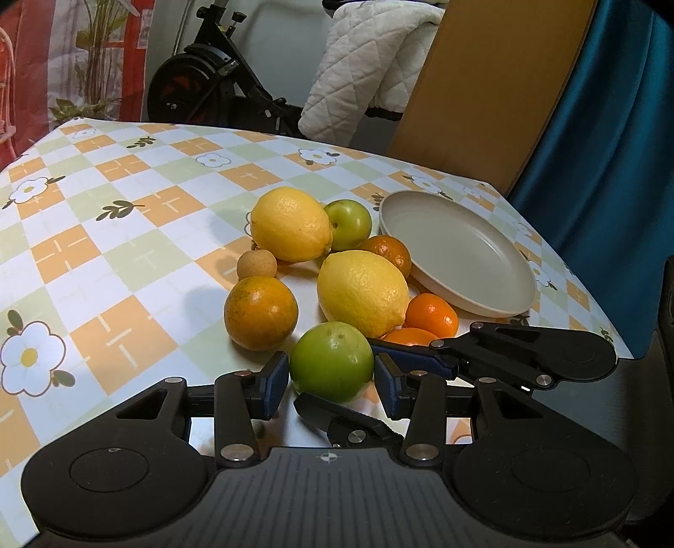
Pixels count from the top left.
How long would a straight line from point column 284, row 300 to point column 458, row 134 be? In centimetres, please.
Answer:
65.2 cm
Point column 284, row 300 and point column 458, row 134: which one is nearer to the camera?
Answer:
point column 284, row 300
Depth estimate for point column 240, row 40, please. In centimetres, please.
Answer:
106.2 cm
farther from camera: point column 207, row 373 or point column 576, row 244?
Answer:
point column 576, row 244
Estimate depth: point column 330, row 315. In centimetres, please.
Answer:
19.7 cm
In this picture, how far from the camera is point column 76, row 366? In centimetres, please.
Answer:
13.7 cm
